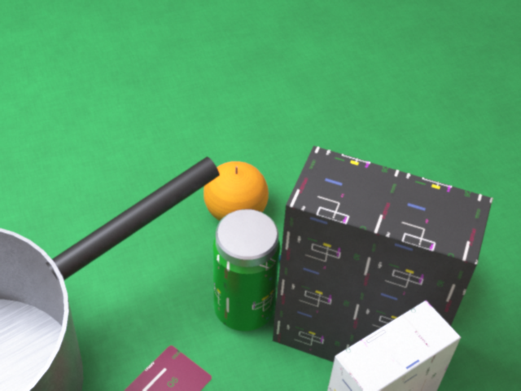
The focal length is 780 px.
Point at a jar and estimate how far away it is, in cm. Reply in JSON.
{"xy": [245, 270], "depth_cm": 68.5}
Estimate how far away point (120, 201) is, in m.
0.866
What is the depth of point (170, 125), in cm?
94.8
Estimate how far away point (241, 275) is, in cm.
68.7
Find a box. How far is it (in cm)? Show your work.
Pixel: (370, 251)
Edges: (282, 242), (463, 295)
Span in pixels = sqrt((463 - 282)^2 + (295 - 242)^2) = 189 px
Physical span ≈ 14.8 cm
Depth = focal length * physical span / span in pixels = 780 * 14.8 / 189 = 61.1 cm
